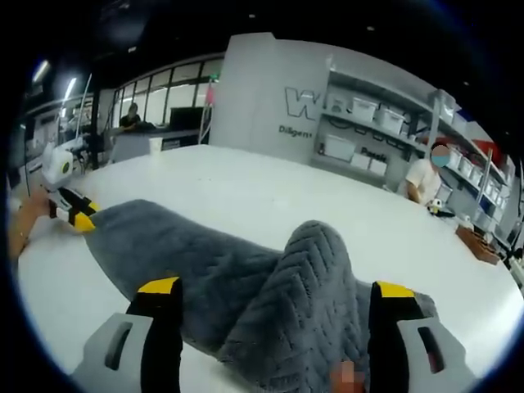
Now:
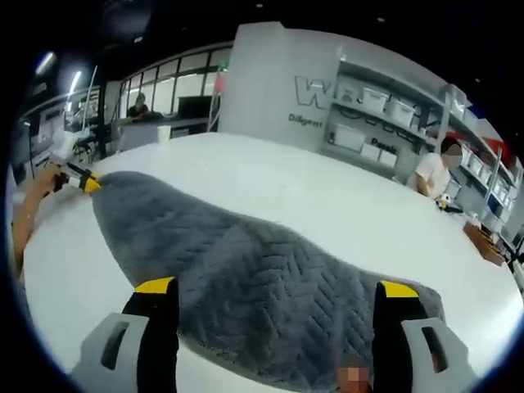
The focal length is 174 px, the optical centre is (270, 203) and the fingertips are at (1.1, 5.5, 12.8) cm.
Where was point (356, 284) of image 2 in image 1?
[352, 295]
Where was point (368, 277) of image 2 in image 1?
[362, 290]
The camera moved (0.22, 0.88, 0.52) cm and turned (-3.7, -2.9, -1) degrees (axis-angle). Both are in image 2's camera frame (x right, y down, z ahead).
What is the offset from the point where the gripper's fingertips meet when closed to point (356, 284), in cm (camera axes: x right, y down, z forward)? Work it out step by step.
Same point in image 1: (352, 295)
Lens distortion: too large to triangulate
Depth ≈ 16.3 cm
Right of the camera ≈ 9.6 cm
Down from the camera ≈ 9.1 cm
Offset = (right, down, depth) - fingertips = (9.6, 9.1, 16.3) - (1.1, 5.5, 12.8) = (8.5, 3.6, 3.5) cm
Between the fingers? no
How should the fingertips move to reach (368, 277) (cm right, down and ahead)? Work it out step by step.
Same point in image 1: (362, 290)
Lens distortion: too large to triangulate
Depth ≈ 18.6 cm
Right of the camera ≈ 12.7 cm
Down from the camera ≈ 9.7 cm
Offset = (right, down, depth) - fingertips = (12.7, 9.7, 18.6) - (1.1, 5.5, 12.8) = (11.6, 4.2, 5.8) cm
Between the fingers? no
